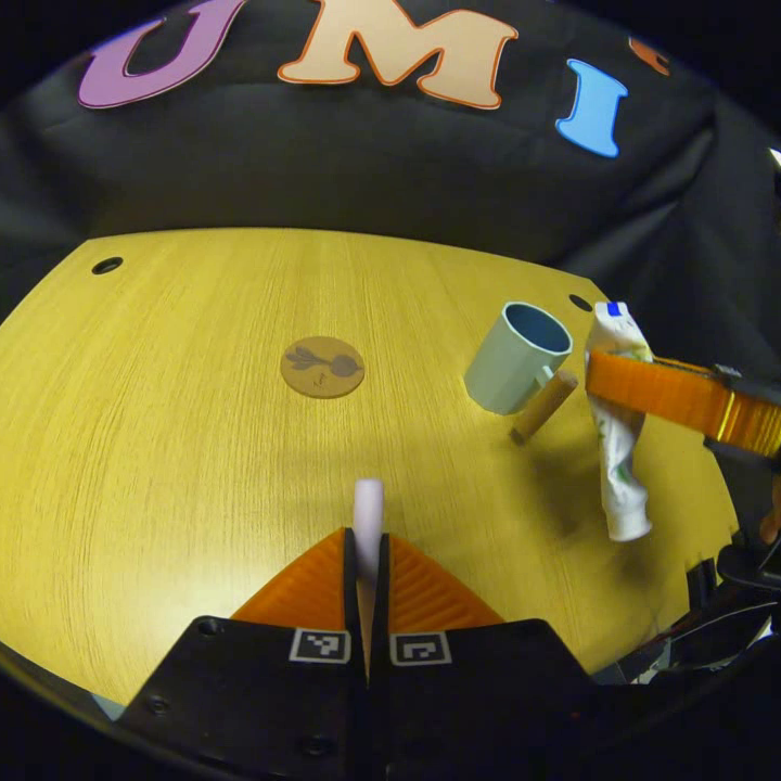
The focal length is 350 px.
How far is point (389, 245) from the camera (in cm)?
55.5
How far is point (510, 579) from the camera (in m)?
0.230
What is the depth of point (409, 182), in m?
0.476
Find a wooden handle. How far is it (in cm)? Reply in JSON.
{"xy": [542, 406], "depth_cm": 27.2}
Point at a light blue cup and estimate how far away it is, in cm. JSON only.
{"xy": [515, 356], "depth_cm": 28.6}
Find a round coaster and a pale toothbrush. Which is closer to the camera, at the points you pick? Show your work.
Round coaster: at (322, 367), depth ≈ 33.8 cm
Pale toothbrush: at (368, 508), depth ≈ 14.2 cm
Comparison: 14.2 < 33.8
Closer: pale toothbrush
